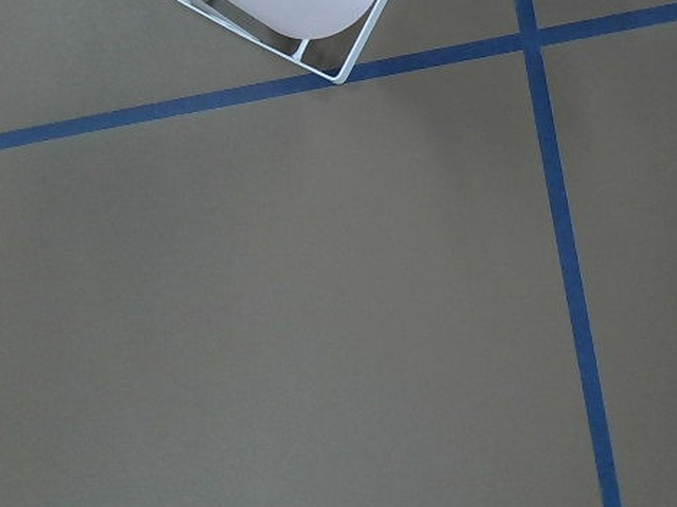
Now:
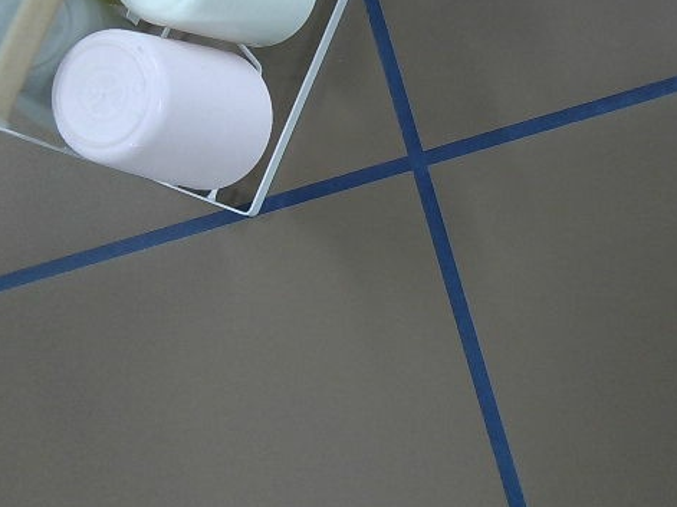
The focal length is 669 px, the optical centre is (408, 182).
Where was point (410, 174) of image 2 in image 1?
[520, 54]
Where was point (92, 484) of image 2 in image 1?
[149, 346]
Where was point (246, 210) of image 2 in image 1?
[334, 75]
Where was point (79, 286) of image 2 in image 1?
[147, 140]
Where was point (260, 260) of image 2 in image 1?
[344, 133]
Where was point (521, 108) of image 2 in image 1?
out of view
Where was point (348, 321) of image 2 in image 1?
[434, 208]
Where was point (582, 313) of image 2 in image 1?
out of view
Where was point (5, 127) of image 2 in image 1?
out of view
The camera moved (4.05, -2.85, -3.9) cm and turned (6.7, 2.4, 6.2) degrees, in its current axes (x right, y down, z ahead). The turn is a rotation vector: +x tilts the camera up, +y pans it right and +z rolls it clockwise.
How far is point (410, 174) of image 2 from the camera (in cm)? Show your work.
In image 1: (520, 54)
Lens distortion: small
Corrected for the turn = (520, 54) rotated by (-6.7, -2.4, -6.2) degrees = (480, 124)
Shift in x = 480 - 410 = 70 px
Pixels from centre = 480 - 408 = 72 px
Depth = (focal length × move right - pixels from centre × move ahead) / shift = (669 × 4.05 - 72 × (-3.9)) / 70 = (2709.45 - (-280.8)) / 70 = 2990.25 / 70 = 42.7 cm
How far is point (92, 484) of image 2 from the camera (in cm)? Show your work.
In image 1: (149, 346)
Lens distortion: small
Corrected for the turn = (149, 346) rotated by (-6.7, -2.4, -6.2) degrees = (130, 466)
Shift in x = 130 - 92 = 38 px
Pixels from centre = 130 - 408 = -278 px
Depth = (focal length × move right - pixels from centre × move ahead) / shift = (669 × 4.05 - (-278) × (-3.9)) / 38 = (2709.45 - 1084.2) / 38 = 1625.25 / 38 = 42.8 cm
